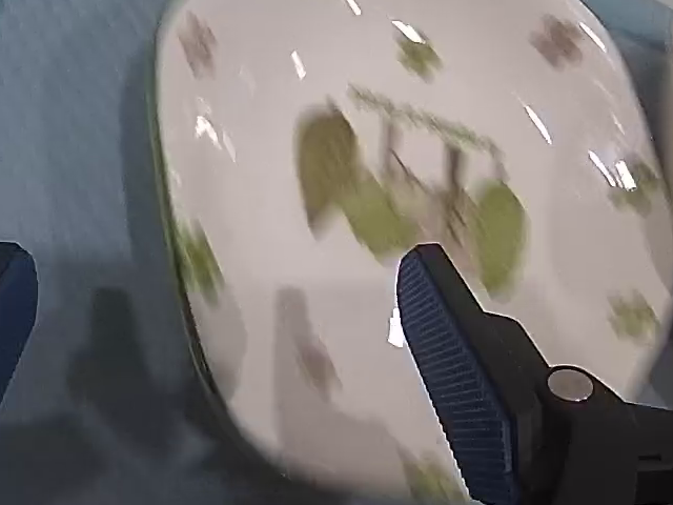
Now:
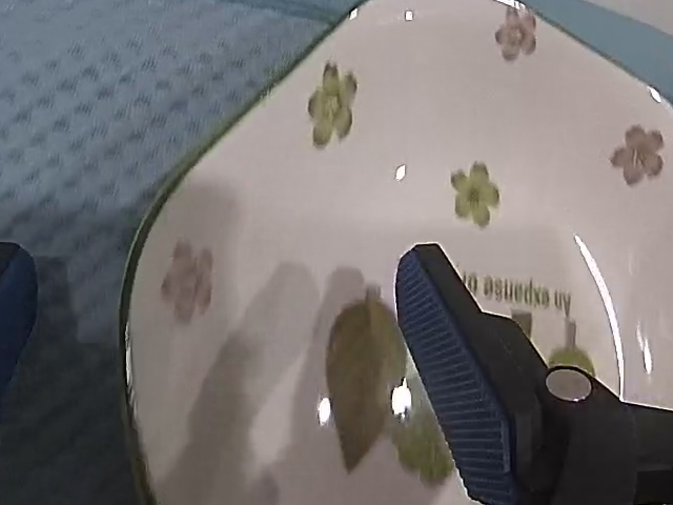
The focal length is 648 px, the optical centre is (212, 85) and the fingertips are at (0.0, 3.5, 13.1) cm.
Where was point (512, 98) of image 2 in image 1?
out of view
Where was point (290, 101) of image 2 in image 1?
out of view
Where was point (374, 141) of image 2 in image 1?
[340, 1]
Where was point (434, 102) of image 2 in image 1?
out of view
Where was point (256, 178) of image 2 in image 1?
[245, 6]
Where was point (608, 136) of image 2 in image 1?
[527, 22]
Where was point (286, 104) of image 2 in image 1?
out of view
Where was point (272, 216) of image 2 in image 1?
[258, 32]
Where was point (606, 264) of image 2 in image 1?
[533, 127]
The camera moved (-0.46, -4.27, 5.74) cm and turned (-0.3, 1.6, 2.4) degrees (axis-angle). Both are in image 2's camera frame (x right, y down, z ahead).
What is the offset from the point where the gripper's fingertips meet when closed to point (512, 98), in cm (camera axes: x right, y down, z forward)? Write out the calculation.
Match in image 1: out of view, so can't triangulate
Depth by eye: about 15.8 cm
Right of the camera: about 7.9 cm
Down from the camera: about 0.3 cm
Offset = (right, down, depth) - fingertips = (7.9, 0.3, 15.8) - (0.0, 3.5, 13.1) = (7.9, -3.2, 2.7) cm
Between the fingers? no
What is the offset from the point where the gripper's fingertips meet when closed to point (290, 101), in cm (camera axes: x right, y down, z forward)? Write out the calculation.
Match in image 1: out of view, so can't triangulate
Depth by eye: about 12.4 cm
Right of the camera = (x - centre x) * depth / focal length = (290 - 212) * 12.4 / 648 = 1.5 cm
Down from the camera = (y - centre y) * depth / focal length = (101 - 85) * 12.4 / 648 = 0.3 cm
Offset = (right, down, depth) - fingertips = (1.5, 0.3, 12.4) - (0.0, 3.5, 13.1) = (1.5, -3.2, -0.7) cm
Between the fingers? no
